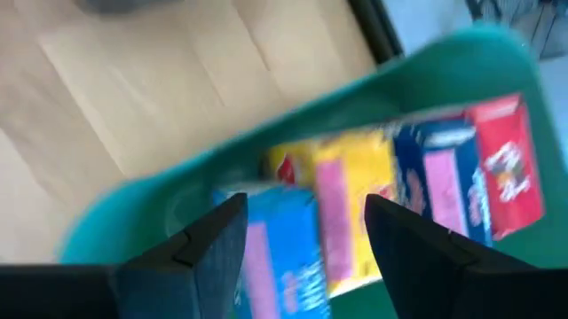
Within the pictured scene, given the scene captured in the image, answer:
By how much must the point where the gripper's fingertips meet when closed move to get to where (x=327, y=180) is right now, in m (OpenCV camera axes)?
(0.009, -0.009, 0.016)

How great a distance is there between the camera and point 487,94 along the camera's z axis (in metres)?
0.194

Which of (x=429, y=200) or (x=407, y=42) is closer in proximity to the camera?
(x=429, y=200)

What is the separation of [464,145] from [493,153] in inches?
0.94

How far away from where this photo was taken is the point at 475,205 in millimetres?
145

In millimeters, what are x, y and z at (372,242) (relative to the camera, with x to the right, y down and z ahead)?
(31, 29, 100)

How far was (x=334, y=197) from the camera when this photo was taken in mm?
125

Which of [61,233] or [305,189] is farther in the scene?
[61,233]

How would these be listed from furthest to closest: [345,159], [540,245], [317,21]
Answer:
1. [317,21]
2. [540,245]
3. [345,159]

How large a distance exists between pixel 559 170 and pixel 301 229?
181 mm

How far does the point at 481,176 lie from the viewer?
0.147 m

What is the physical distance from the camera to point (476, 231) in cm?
14.5

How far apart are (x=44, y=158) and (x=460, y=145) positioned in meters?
0.263

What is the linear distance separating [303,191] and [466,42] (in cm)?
13.9

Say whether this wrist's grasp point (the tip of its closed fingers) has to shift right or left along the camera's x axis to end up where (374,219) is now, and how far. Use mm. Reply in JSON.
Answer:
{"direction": "right", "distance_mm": 20}

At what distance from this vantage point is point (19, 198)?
0.198 metres

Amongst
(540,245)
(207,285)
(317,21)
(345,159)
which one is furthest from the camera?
(317,21)

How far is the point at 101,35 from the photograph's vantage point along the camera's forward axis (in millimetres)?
210

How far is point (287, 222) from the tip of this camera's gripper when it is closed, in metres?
0.014

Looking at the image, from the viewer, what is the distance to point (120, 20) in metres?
0.213

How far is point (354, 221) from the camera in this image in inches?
4.95

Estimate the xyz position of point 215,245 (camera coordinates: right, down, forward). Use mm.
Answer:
(-16, 21, 69)

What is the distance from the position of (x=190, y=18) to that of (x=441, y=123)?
0.198 m

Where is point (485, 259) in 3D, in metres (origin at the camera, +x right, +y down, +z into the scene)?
(0.043, 0.022, 0.061)

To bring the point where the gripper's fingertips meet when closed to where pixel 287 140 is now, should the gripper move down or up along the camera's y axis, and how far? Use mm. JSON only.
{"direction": "up", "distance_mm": 33}

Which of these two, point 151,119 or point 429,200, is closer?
point 429,200

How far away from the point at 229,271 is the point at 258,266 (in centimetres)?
3.4
